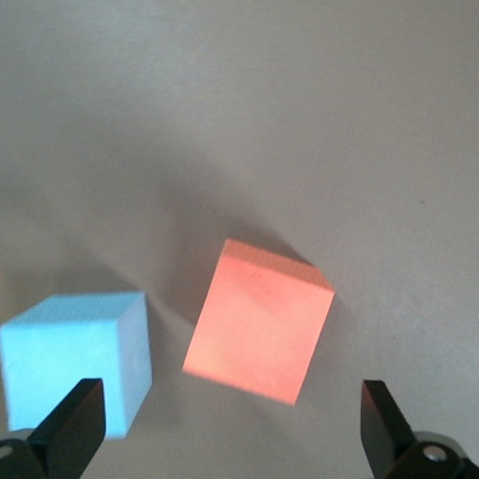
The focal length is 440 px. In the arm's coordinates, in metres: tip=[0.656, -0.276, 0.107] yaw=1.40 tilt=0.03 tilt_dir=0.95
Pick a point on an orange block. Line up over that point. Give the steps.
Orange block: pixel (259, 321)
Where the gripper would land: (236, 354)
Error right in the picture ≈ 0.012 m
Error up in the picture ≈ 0.016 m
Picture right, in the arm's axes = (cos(yaw), sin(yaw)) = (cos(1.40), sin(1.40)) = (0.170, 0.985)
Picture up, in the arm's axes = (-sin(yaw), cos(yaw)) = (-0.985, 0.170)
Move = error right · picture right + error up · picture up = 0.012 · (0.170, 0.985) + 0.016 · (-0.985, 0.170) = (-0.014, 0.015) m
New position = tip + move = (0.656, -0.276) + (-0.014, 0.015) = (0.642, -0.261) m
Length of the move = √((-0.014)² + 0.015²) = 0.021 m
Lined up to begin with (within 0.02 m)? 0.021 ≥ 0.02, so no
